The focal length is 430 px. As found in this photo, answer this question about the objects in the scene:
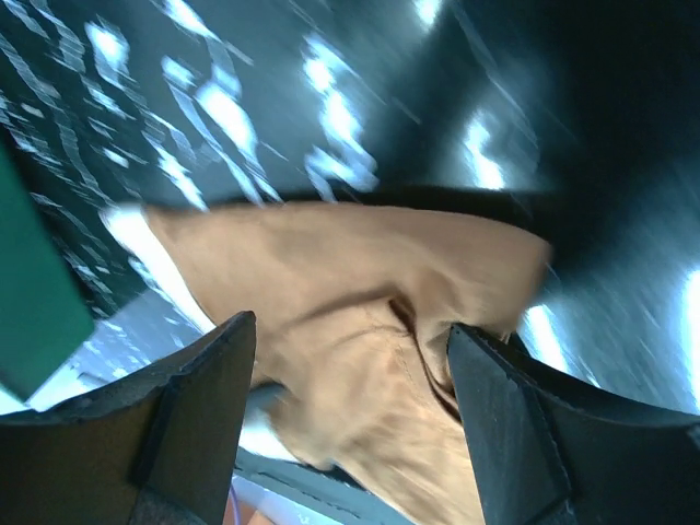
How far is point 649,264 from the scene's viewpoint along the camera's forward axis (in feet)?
0.327

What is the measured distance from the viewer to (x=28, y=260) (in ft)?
0.911

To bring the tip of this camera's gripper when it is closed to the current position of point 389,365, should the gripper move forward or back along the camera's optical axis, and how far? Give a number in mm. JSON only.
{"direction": "forward", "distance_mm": 31}

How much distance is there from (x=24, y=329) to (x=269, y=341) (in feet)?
0.699

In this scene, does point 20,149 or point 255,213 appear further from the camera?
point 20,149

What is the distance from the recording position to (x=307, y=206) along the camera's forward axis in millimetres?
143

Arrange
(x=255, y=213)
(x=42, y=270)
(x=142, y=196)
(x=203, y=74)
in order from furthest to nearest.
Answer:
(x=42, y=270)
(x=142, y=196)
(x=255, y=213)
(x=203, y=74)

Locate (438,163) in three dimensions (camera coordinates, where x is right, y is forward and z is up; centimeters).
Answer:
(2.1, 10.9, 2.6)

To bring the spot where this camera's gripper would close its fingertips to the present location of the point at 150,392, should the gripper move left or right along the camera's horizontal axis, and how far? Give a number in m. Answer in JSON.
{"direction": "left", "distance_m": 0.037}

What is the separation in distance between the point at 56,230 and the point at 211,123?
8.10 inches

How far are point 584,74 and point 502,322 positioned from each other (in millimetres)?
71

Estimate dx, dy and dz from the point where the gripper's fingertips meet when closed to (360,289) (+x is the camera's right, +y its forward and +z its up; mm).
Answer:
(4, 11, 11)

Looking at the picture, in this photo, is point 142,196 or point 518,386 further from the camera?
point 142,196

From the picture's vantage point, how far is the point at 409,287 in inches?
5.66

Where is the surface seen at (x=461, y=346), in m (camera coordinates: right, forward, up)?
(0.033, 0.131, -0.024)

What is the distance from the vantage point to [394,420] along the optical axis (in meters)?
0.204

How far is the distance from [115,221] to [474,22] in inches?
8.12

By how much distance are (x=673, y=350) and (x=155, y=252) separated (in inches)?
8.58

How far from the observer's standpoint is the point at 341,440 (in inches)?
9.58

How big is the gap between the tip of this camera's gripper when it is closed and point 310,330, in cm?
4.8

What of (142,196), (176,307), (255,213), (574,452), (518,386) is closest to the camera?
(574,452)

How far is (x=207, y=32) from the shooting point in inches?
4.52

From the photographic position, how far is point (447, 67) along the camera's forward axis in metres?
0.091

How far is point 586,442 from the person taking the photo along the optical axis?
0.061 meters

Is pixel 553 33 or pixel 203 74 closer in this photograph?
pixel 553 33

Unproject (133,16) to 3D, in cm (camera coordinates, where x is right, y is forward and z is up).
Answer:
(-6.4, 12.4, 7.3)

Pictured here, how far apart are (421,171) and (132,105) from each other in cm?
10.9
